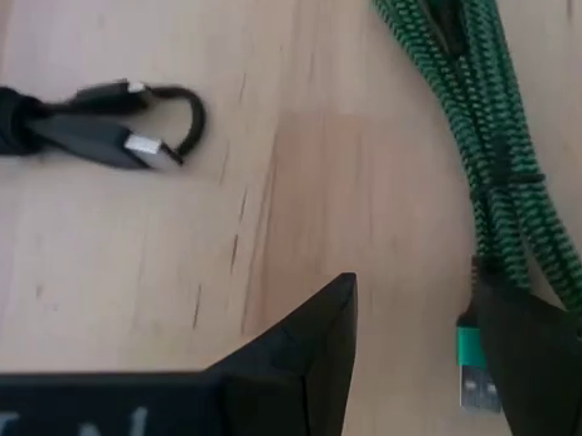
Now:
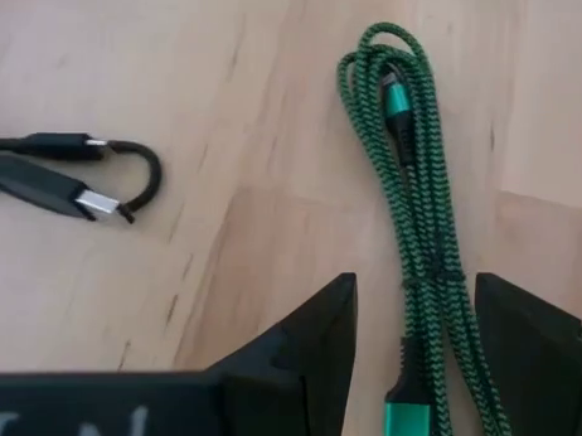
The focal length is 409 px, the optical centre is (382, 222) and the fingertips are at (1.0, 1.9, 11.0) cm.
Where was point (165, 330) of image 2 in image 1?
[232, 271]
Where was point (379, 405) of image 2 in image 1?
[452, 328]
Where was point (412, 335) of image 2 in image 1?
[483, 254]
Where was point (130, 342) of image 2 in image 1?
[201, 285]
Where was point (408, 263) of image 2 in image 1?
[472, 172]
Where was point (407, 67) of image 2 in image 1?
out of view
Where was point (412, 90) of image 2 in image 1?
out of view
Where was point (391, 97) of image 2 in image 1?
out of view
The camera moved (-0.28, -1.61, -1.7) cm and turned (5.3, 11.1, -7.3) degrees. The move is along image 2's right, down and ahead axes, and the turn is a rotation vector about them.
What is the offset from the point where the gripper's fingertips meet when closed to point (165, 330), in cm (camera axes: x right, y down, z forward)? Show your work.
Same point in image 1: (232, 271)
Lens distortion: small
Without the rotation = (232, 271) rotated by (-5.3, -11.1, 7.3) degrees = (123, 290)
Shift in x = 123 - 165 = -42 px
Pixels from centre = 123 - 382 = -259 px
Depth = (focal length * move right - pixels from centre * move ahead) / shift = (409 * (-0.28) - (-259) * (-1.7)) / (-42) = (-114.52 - 440.3) / (-42) = -554.82 / (-42) = 13.2 cm
Right of the camera = (x - centre x) * depth / focal length = (165 - 382) * 13.2 / 409 = -7.0 cm
Down from the camera = (y - centre y) * depth / focal length = (330 - 222) * 13.2 / 409 = 3.5 cm
Offset = (right, down, depth) - fingertips = (-7.0, 3.5, 13.2) - (1.0, 1.9, 11.0) = (-8.0, 1.6, 2.2) cm
Between the fingers? no
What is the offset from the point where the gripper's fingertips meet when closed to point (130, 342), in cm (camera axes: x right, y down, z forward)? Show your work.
Same point in image 1: (201, 285)
Lens distortion: small
Without the rotation = (201, 285) rotated by (-5.3, -11.1, 7.3) degrees = (81, 302)
Shift in x = 81 - 130 = -49 px
Pixels from centre = 81 - 382 = -301 px
Depth = (focal length * move right - pixels from centre * move ahead) / shift = (409 * (-0.28) - (-301) * (-1.7)) / (-49) = (-114.52 - 511.7) / (-49) = -626.22 / (-49) = 12.8 cm
Right of the camera = (x - centre x) * depth / focal length = (130 - 382) * 12.8 / 409 = -7.9 cm
Down from the camera = (y - centre y) * depth / focal length = (342 - 222) * 12.8 / 409 = 3.8 cm
Offset = (right, down, depth) - fingertips = (-7.9, 3.8, 12.8) - (1.0, 1.9, 11.0) = (-8.9, 1.9, 1.8) cm
Between the fingers? no
